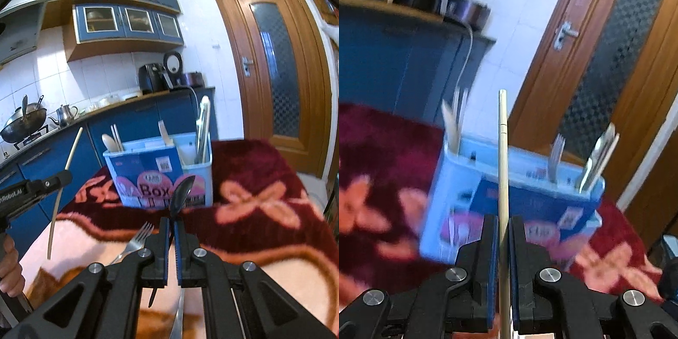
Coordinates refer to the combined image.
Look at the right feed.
Between the surface at (433, 53) and the surface at (556, 133), the one lying at greater depth is the surface at (556, 133).
The surface at (601, 139) has a depth from the camera of 31.7 centimetres.
The camera sees the surface at (352, 179) at a depth of 29.2 centimetres.
The z-distance from the camera to the surface at (431, 72) is 103.9 centimetres.
Relative to the camera, the surface at (666, 335) sits at a depth of 5.3 centimetres.
The z-distance from the camera to the surface at (424, 85) is 104.5 centimetres.
